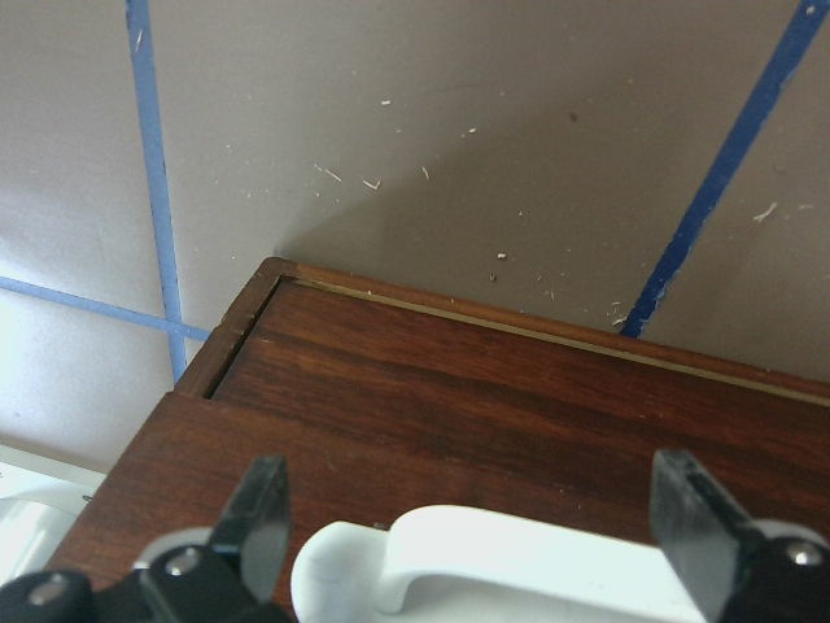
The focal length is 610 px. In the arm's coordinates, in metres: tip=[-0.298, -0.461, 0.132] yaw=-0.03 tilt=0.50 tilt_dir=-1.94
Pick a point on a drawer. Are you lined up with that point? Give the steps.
Drawer: pixel (518, 403)
Where the gripper would land: (511, 206)
Error right in the picture: about 0.011 m
Error up in the picture: about -0.062 m
Picture right, in the arm's axes = (cos(yaw), sin(yaw)) = (cos(-0.03), sin(-0.03)) = (1.000, -0.030)
Picture up, in the arm's axes = (-sin(yaw), cos(yaw)) = (0.030, 1.000)
Move = error right * picture right + error up * picture up = 0.011 * (1.000, -0.030) + (-0.062) * (0.030, 1.000) = (0.009, -0.062) m
New position = tip + move = (-0.298, -0.461) + (0.009, -0.062) = (-0.289, -0.523) m
Distance to move = sqrt(0.009^2 + (-0.062)^2) = 0.063 m
Lined up (within 0.02 m)? 0.063 >= 0.02, so no
